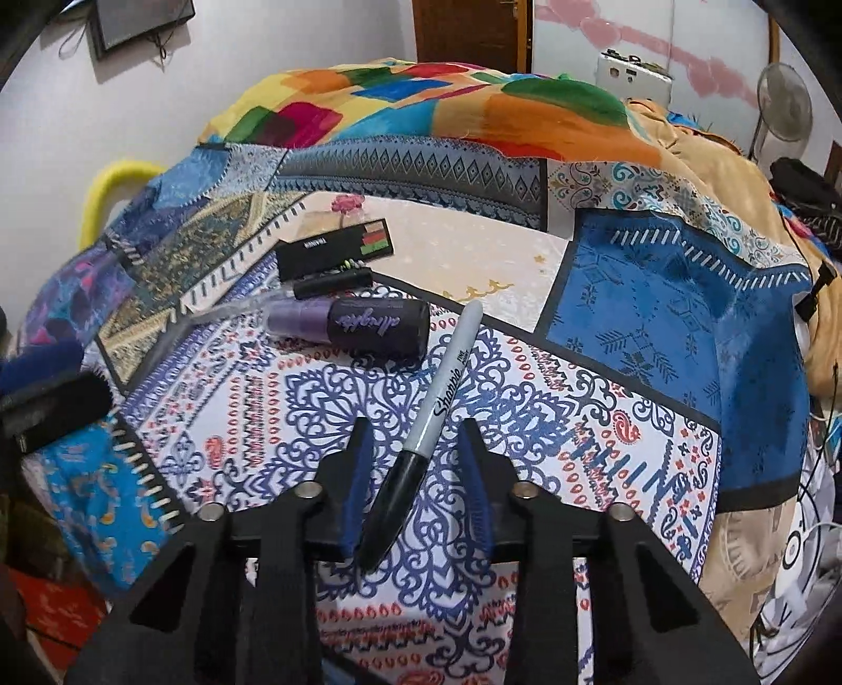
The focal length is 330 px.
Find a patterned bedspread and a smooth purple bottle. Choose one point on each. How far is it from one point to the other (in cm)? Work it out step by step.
Patterned bedspread: pixel (658, 295), depth ≈ 16.3 cm
Smooth purple bottle: pixel (353, 327), depth ≈ 14.2 cm
Offset in the image plane ≈ 18.7 cm
Depth offset = 16.3 - 14.2 = 2.1 cm
Straight-line distance = sqrt(offset in the image plane^2 + depth offset^2) = sqrt(18.7^2 + 2.1^2) = 18.8 cm
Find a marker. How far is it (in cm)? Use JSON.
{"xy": [432, 411], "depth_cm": 12.8}
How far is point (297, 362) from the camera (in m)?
0.159
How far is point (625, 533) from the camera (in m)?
0.057
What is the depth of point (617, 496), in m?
0.106
